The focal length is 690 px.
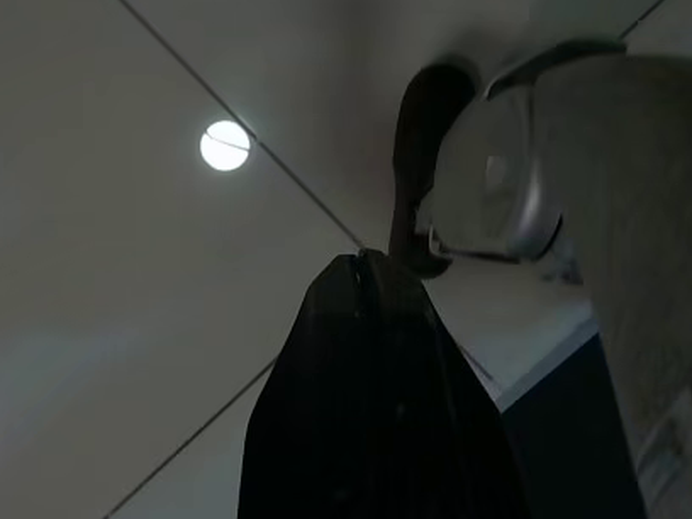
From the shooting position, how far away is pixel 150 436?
2.252 feet

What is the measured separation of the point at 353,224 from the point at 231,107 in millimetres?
155

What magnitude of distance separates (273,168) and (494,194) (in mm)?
369

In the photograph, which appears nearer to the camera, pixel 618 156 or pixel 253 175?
pixel 618 156

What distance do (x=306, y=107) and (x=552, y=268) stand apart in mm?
391

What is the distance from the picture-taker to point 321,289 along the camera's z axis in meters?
0.093

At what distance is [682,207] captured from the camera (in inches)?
5.88

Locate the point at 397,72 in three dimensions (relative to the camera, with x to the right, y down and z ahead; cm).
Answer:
(4.7, -16.9, 61.4)

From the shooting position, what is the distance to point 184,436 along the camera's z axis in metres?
0.687

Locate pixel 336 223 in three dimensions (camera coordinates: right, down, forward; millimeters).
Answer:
(-8, -35, 647)

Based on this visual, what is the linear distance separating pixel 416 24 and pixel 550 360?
13.43 inches

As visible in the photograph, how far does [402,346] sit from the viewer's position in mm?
80

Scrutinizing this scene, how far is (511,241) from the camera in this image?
0.898ft

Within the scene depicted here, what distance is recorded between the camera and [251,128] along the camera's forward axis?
61.8 cm

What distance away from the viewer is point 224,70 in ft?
1.977

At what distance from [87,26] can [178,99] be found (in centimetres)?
10.0

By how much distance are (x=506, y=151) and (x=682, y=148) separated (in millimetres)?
122

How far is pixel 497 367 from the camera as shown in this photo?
2.248ft

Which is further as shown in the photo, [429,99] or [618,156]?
[429,99]

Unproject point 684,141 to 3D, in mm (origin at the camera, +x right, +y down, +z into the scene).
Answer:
(77, -27, 158)

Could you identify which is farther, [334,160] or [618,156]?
[334,160]
